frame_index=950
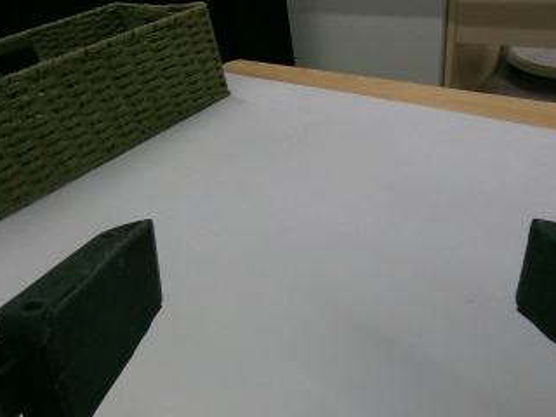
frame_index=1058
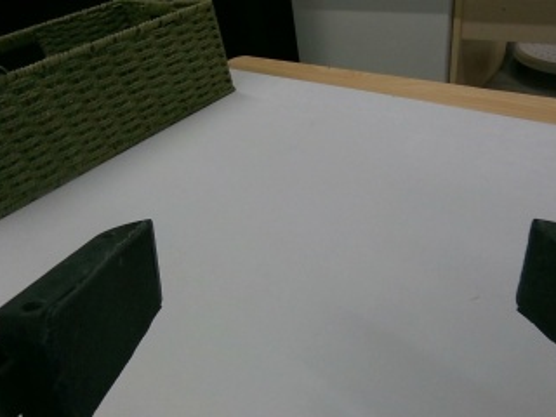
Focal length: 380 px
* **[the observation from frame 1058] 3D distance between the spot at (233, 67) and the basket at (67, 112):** 0.322 m.
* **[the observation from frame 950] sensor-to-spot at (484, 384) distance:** 0.181 m.
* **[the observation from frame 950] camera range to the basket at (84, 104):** 0.420 m.
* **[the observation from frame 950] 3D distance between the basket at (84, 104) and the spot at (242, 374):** 0.345 m.
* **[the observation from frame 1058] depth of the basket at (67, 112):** 0.407 m.
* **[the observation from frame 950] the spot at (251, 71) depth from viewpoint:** 0.645 m.
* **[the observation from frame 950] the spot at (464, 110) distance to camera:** 0.420 m.
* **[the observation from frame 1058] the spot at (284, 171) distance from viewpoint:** 0.362 m.
